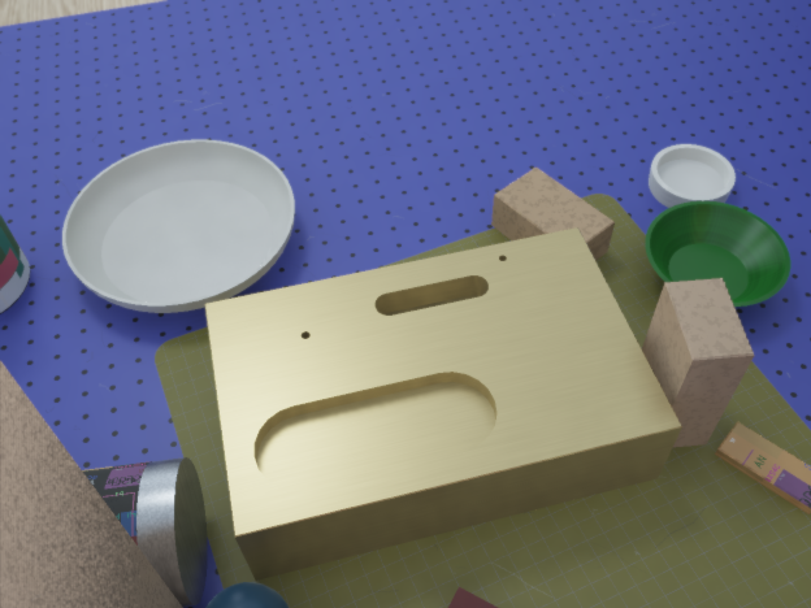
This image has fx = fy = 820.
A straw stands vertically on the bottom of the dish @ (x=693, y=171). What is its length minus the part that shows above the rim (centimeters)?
1.0 cm
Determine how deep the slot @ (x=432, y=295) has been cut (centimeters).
1.6 cm
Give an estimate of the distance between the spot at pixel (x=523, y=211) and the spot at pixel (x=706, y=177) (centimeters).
13.9 cm
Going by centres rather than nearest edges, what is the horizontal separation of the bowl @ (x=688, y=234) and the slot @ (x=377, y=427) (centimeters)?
23.1 cm
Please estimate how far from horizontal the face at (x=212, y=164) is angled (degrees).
47°
